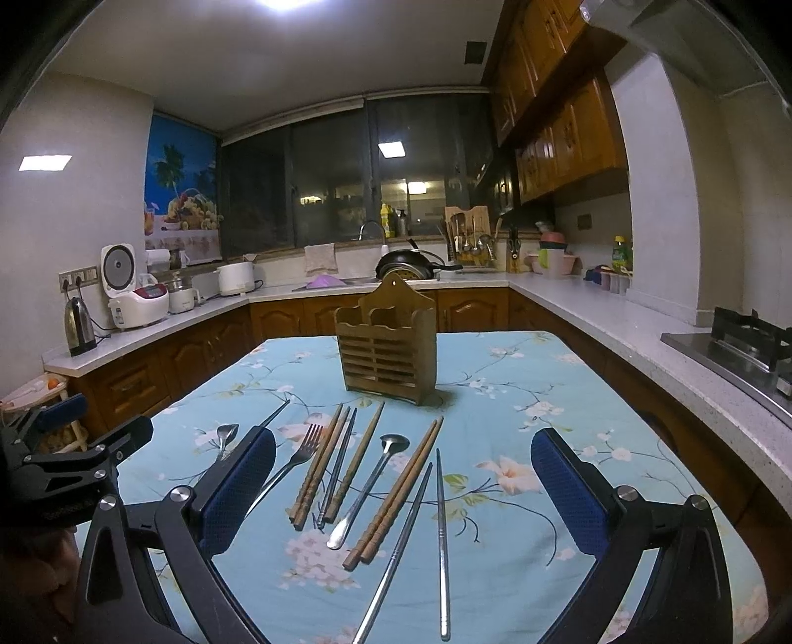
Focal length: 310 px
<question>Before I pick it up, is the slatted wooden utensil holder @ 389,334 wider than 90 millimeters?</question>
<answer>Yep.</answer>
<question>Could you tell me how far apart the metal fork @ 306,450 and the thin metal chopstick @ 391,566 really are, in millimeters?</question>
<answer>194 millimeters.</answer>
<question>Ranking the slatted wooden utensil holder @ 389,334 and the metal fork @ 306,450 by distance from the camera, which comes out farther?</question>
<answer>The slatted wooden utensil holder.</answer>
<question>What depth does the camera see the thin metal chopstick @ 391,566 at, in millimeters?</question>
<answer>187 millimeters.</answer>
